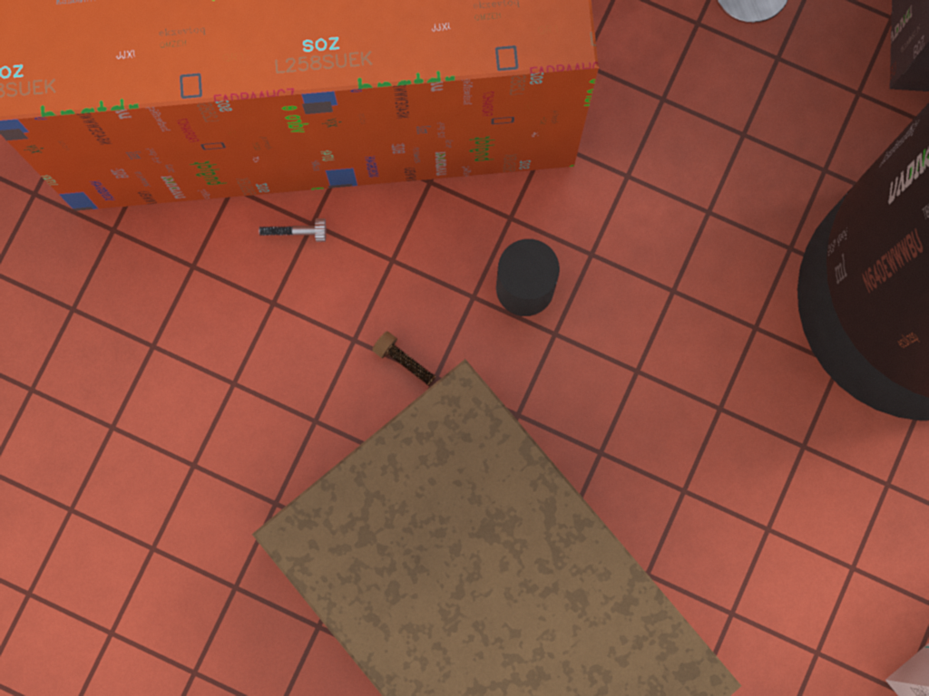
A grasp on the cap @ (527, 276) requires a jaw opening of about 0.017 m.
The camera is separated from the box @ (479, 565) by 0.435 m.
